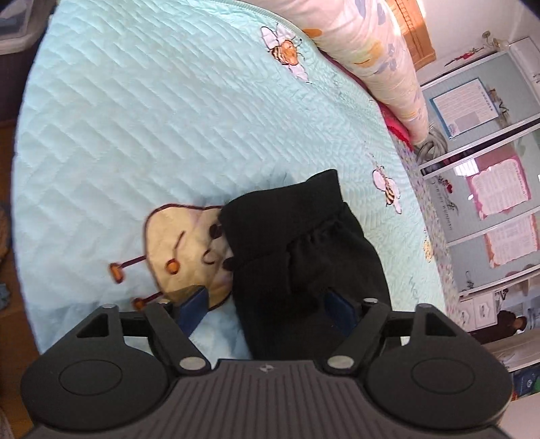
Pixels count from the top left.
Prompt: Please tell me the depth of the spot at <158, 237> as seen from the camera.
Response: The z-distance from the camera to the spot at <158, 237> is 136 mm.

Prompt: Camera distance of the spot at <401, 333>?
Response: Measured from the camera, the spot at <401, 333> is 83 mm away.

Prompt: i need the depth for the spot at <443, 133>
Response: The distance from the camera to the spot at <443, 133> comes out to 1734 mm.

Prompt: Depth comparison between the spot at <321, 179> and the spot at <88, 108>: which is farther?
Response: Between the spot at <321, 179> and the spot at <88, 108>, the object deeper in the scene is the spot at <321, 179>.

Prompt: Now determine: the spot at <261, 198> or the spot at <243, 142>, which is farther from the camera?
Response: When the spot at <261, 198> and the spot at <243, 142> are compared by camera distance, the farther is the spot at <243, 142>.

Prompt: need distance the spot at <401, 333> to the spot at <158, 237>
Response: The distance of the spot at <401, 333> from the spot at <158, 237> is about 133 mm.

